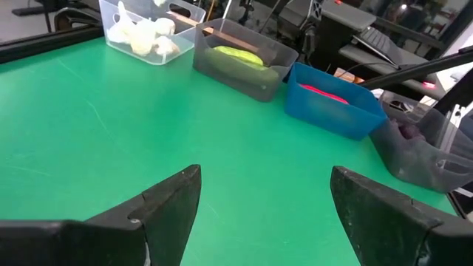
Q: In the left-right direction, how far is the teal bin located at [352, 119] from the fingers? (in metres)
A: right by 0.200 metres
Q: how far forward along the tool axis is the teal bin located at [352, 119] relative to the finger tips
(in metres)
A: roughly 0.332 metres
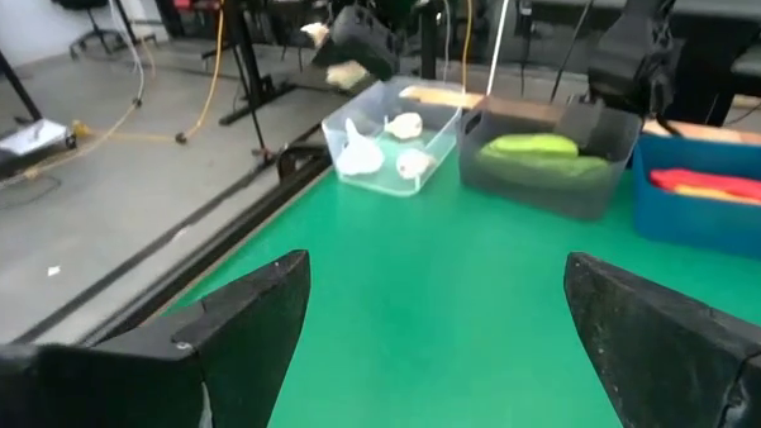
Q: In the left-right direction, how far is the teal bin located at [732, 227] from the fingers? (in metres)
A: right by 0.320 metres
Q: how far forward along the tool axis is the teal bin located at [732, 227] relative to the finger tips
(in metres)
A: roughly 0.271 metres
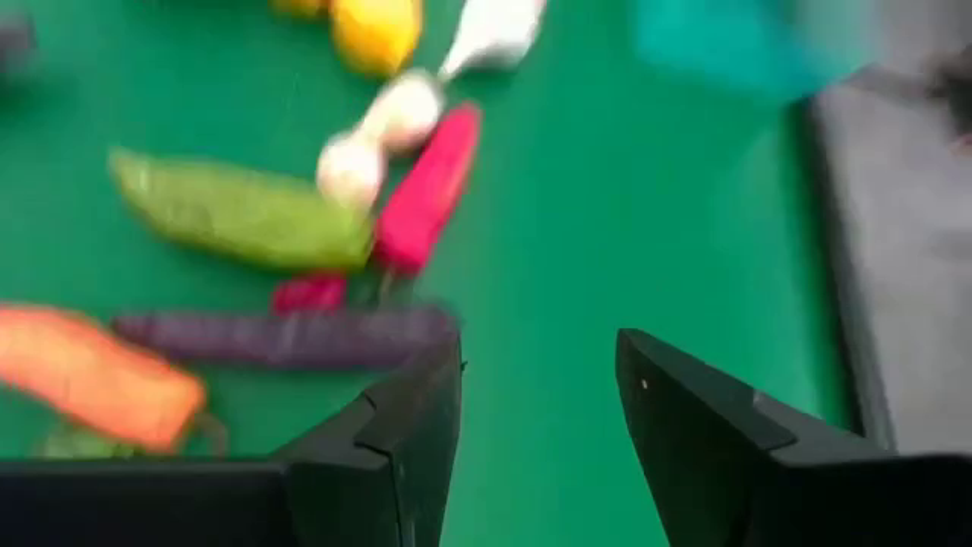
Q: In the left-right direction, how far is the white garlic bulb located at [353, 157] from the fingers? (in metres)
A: left by 0.083 metres
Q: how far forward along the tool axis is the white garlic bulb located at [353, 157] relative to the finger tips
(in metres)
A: roughly 0.184 metres
